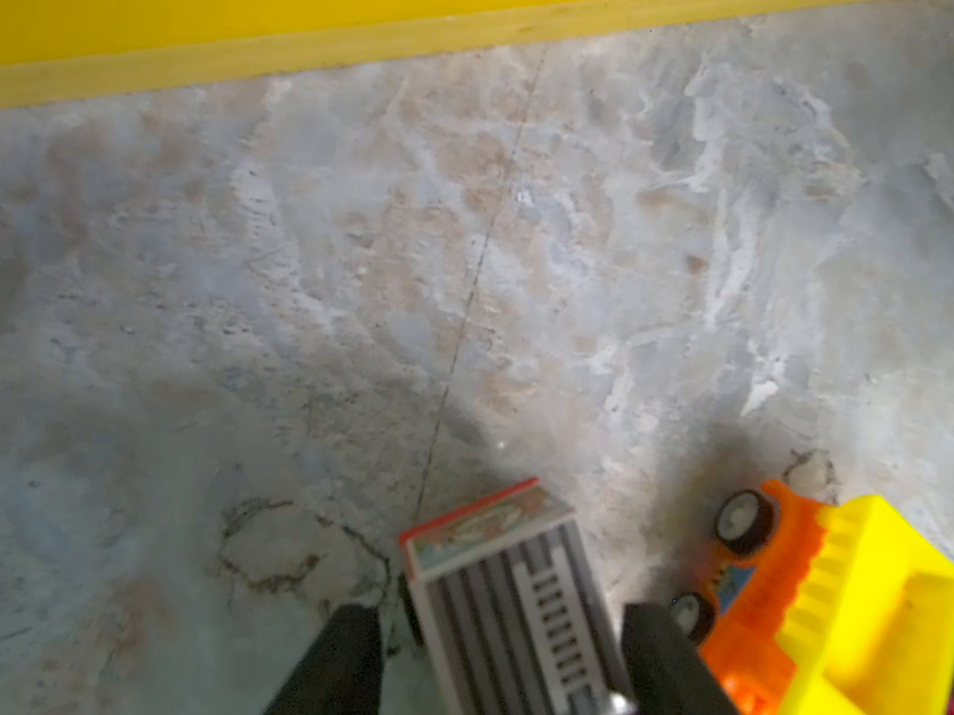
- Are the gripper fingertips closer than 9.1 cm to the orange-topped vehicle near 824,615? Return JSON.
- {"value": true}
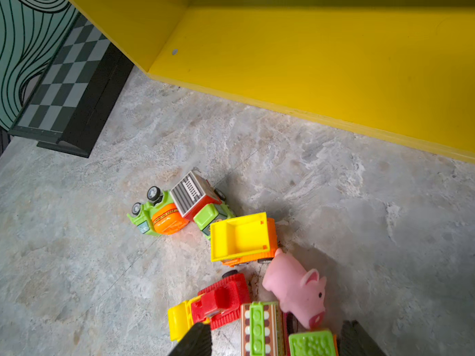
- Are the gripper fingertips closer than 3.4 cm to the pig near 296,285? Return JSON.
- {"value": false}
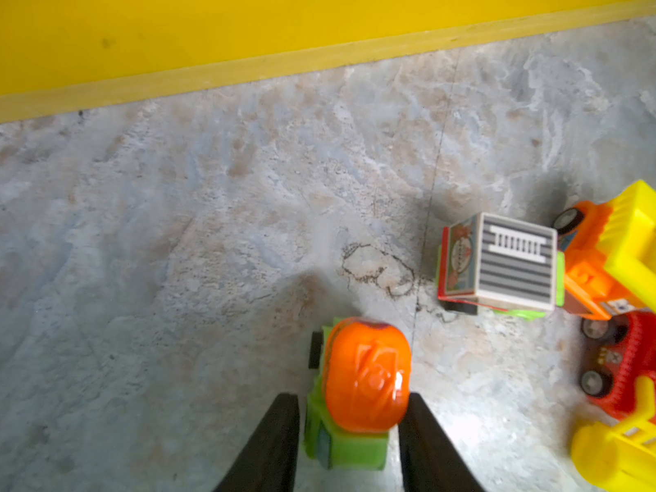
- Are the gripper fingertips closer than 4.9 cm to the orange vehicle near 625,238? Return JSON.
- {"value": false}
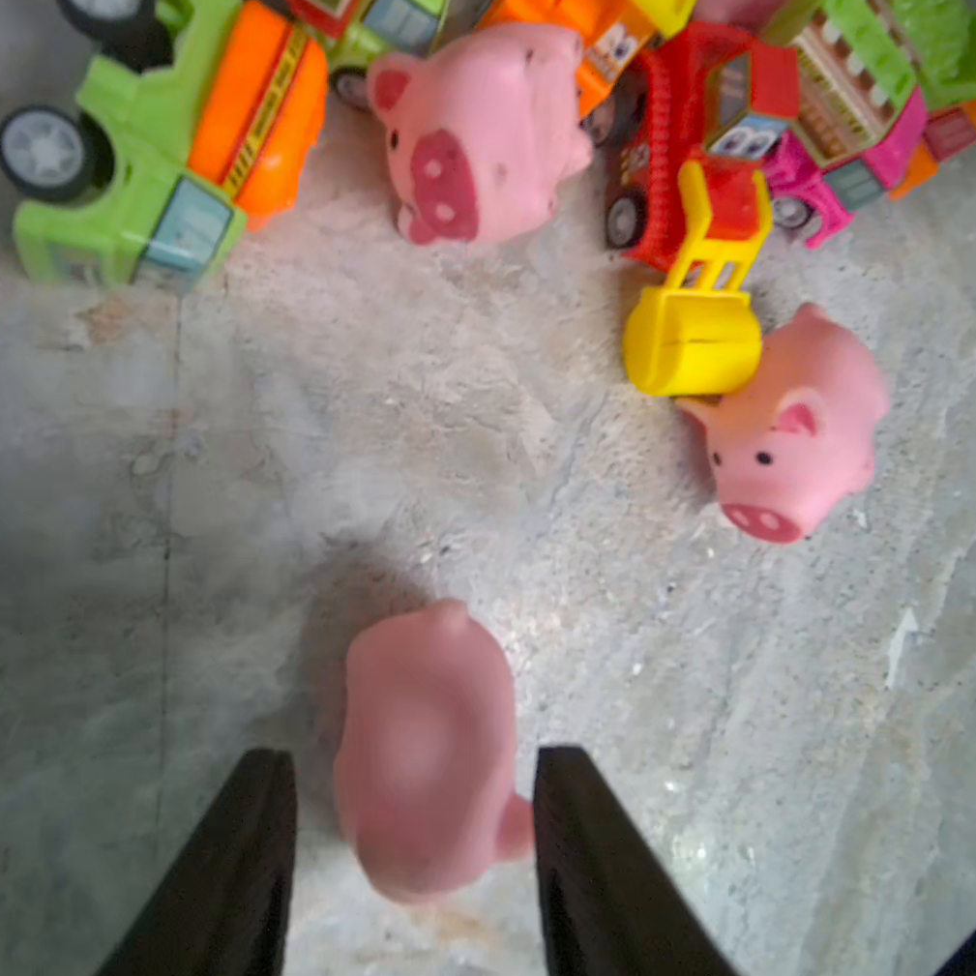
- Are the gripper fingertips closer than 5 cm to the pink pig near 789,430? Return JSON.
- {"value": false}
